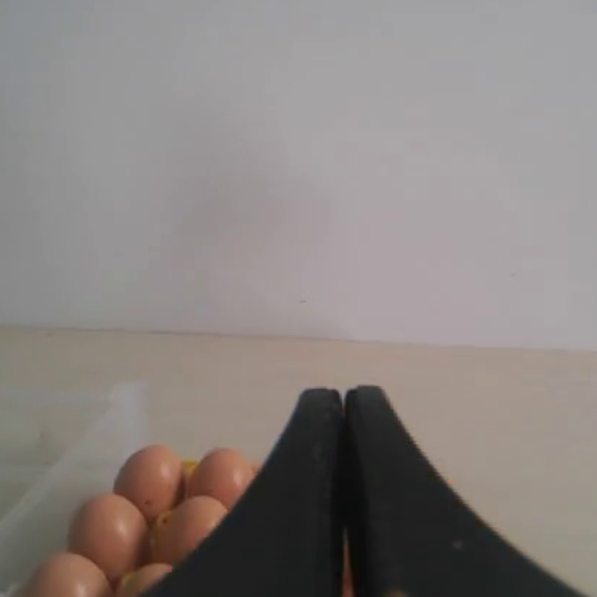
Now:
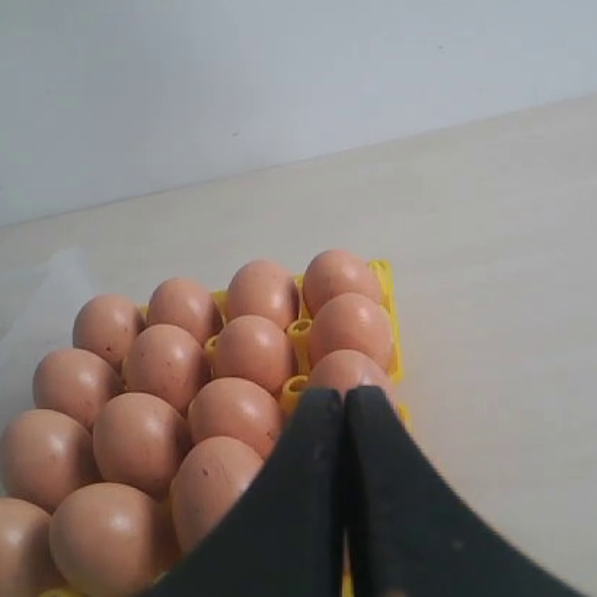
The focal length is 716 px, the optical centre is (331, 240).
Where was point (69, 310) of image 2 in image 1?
[115, 444]
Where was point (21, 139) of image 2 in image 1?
[112, 255]
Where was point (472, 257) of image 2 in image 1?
[509, 497]
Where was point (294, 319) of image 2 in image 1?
hidden
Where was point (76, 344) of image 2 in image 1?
[118, 489]
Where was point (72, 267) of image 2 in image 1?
[130, 401]
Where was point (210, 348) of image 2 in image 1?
hidden
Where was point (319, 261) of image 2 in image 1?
hidden
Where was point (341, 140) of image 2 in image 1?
[401, 332]
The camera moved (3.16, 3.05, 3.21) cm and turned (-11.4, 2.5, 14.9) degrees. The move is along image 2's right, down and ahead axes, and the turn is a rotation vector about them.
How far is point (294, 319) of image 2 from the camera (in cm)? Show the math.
In image 1: hidden, so can't triangulate
Depth by eye: about 40.0 cm
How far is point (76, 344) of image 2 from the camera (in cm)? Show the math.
In image 1: (118, 489)
Lens distortion: small
With the camera's turn undone = (118, 489) rotated by (11.4, -2.5, -14.9) degrees = (147, 389)
Shift in x = 147 - 76 = 71 px
Pixels from centre = 147 - 331 = -184 px
Depth = (focal length * move right - pixels from centre * move ahead) / shift = (716 * 3.16 - (-184) * 3.21) / 71 = (2262.56 - (-590.64)) / 71 = 2853.2 / 71 = 40.2 cm
